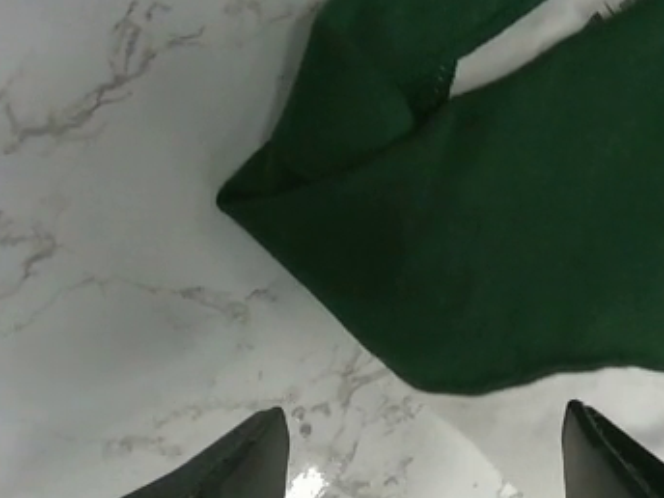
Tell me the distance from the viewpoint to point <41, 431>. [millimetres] Around 151 millimetres
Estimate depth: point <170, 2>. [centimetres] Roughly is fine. Around 15 centimetres
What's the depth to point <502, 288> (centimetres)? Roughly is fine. Around 20 centimetres
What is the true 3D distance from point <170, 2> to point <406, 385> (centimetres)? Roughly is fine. Around 10 centimetres
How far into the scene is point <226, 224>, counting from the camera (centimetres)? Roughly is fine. Around 16 centimetres
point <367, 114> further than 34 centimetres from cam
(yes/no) No
